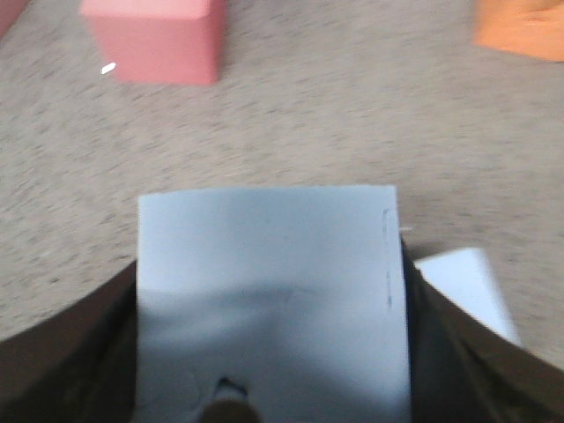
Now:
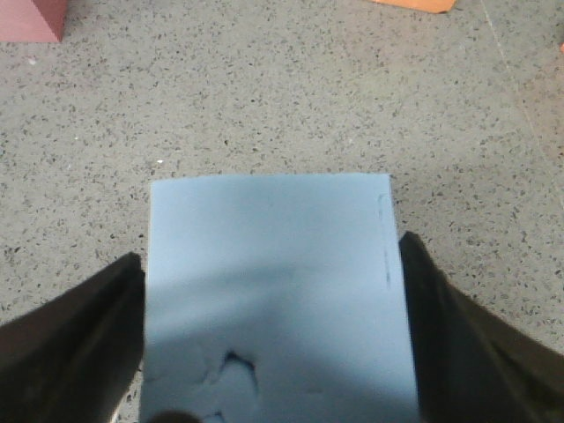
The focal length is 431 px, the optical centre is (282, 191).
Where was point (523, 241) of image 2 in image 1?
out of view
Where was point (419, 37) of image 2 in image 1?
[541, 83]
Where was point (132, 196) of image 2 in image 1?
hidden
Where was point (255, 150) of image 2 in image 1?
hidden
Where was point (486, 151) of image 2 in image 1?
out of view
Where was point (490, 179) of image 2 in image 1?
out of view
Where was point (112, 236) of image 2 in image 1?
hidden
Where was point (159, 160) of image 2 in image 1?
hidden
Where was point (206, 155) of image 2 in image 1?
hidden
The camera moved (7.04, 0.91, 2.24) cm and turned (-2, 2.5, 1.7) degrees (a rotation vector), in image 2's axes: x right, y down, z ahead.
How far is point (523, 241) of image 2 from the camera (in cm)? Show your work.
Match in image 1: out of view, so can't triangulate
Depth by eye ≈ 22.7 cm
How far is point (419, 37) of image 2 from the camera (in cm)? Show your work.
Match in image 1: (541, 83)
Lens distortion: small
Corrected for the turn = (541, 83) rotated by (2, -2.5, -1.7) degrees = (515, 62)
Disparity in x = 515 - 419 = 96 px
Pixels from centre = 515 - 282 = 233 px
Depth = (focal length · move right - pixels from centre · move ahead) / disparity = (431 · 7.04 - 233 · 2.24) / 96 = (3034.24 - 521.92) / 96 = 2512.32 / 96 = 26.2 cm
